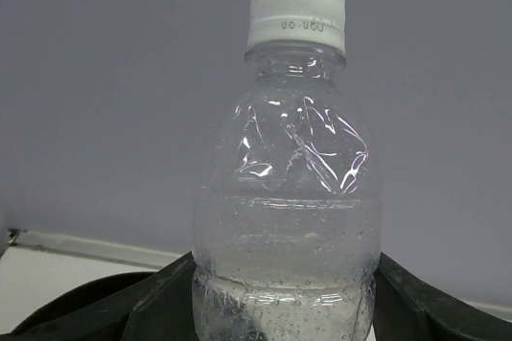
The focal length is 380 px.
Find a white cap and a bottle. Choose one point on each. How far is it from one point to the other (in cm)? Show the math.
White cap: pixel (306, 11), depth ≈ 11.0 cm
Bottle: pixel (289, 207), depth ≈ 11.1 cm
Gap across the image ≈ 5.8 cm
Depth gap = 11.1 - 11.0 = 0.1 cm
Total distance = sqrt(gap across the image^2 + depth gap^2) = sqrt(5.8^2 + 0.1^2) = 5.8 cm
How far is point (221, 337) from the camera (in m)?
0.112
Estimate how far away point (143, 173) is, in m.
0.532
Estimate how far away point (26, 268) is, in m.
0.549
